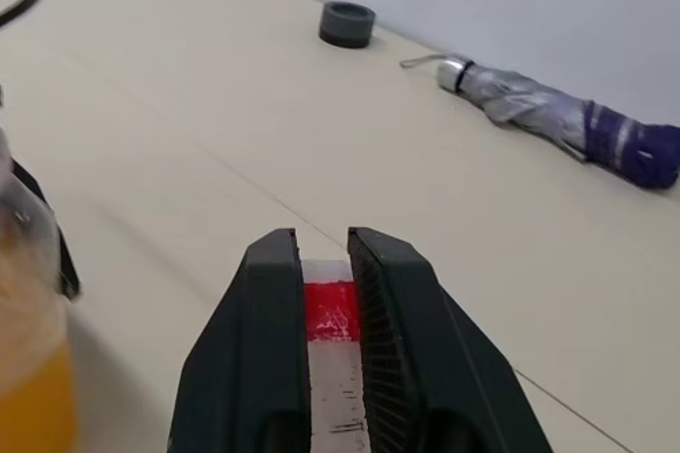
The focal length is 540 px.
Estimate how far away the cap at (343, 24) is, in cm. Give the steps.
True span ≈ 6.0 cm
Endpoints: (322, 19), (371, 31)
Span in the image = √((371 - 322)² + (31 - 19)²) = 50 px
Depth = focal length × true span / span in the image = 540 × 6.0 / 50 = 64.8 cm
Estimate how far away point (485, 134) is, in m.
0.513
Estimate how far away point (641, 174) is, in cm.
46.4
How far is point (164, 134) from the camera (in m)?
0.432
